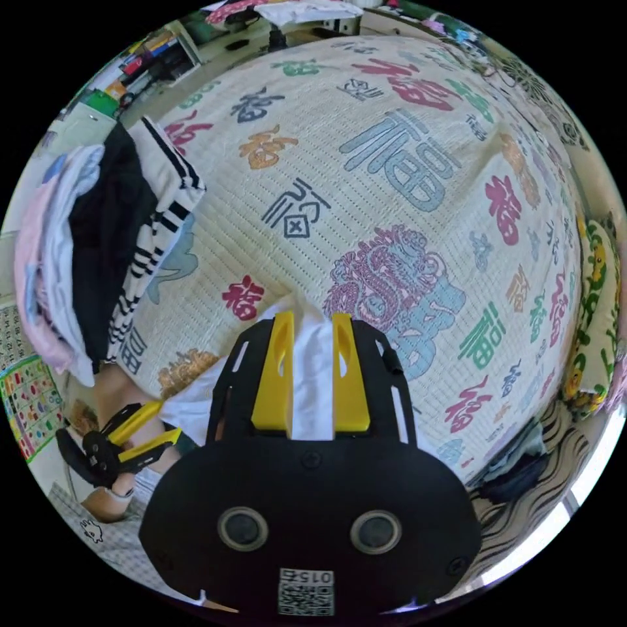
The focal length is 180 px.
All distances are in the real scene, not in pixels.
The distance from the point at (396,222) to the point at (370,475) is 9.7 inches.
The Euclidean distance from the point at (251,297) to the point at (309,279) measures 2.9 inches.
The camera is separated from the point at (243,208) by 7.7 inches.
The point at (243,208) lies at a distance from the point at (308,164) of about 3.9 inches.
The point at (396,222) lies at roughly 7.9 inches from the camera.
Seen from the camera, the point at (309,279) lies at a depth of 8.4 inches.
